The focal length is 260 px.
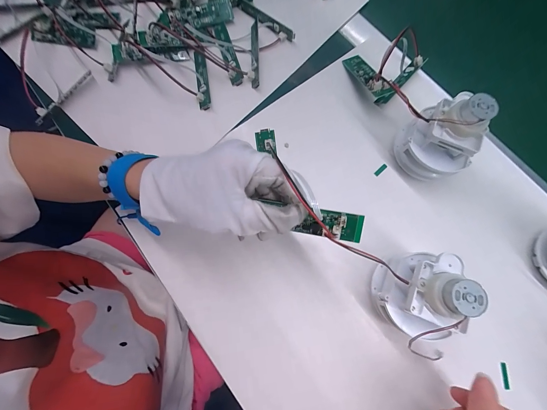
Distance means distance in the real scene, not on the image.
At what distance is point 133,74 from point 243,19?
0.15 meters

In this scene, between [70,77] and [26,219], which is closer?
[26,219]

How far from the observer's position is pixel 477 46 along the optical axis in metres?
0.54

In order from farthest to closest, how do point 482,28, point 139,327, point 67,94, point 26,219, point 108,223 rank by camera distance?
point 482,28
point 108,223
point 139,327
point 67,94
point 26,219

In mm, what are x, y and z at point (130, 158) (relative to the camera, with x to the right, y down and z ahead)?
(-117, -38, 209)

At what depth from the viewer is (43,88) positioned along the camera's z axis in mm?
303

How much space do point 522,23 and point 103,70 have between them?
800 millimetres

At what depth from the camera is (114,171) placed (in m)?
0.20

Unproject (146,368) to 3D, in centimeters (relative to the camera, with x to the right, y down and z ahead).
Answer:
(-13.5, 17.4, 27.1)

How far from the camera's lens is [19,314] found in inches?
7.74

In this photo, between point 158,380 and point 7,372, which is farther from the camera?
point 158,380

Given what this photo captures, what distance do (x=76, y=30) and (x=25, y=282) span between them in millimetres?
295

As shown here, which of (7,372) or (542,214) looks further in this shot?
(542,214)

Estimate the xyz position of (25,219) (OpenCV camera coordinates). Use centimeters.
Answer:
(-25.2, 1.4, 25.9)

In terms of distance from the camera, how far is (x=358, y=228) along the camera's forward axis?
0.18m

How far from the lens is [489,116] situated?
20.5cm

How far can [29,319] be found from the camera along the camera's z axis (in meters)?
0.20

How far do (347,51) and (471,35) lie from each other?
412 mm

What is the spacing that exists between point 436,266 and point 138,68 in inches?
14.67

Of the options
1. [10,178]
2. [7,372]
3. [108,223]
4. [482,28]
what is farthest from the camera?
[482,28]

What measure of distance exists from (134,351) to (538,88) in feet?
2.87

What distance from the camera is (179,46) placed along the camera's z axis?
0.30 meters

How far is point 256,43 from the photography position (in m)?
0.31
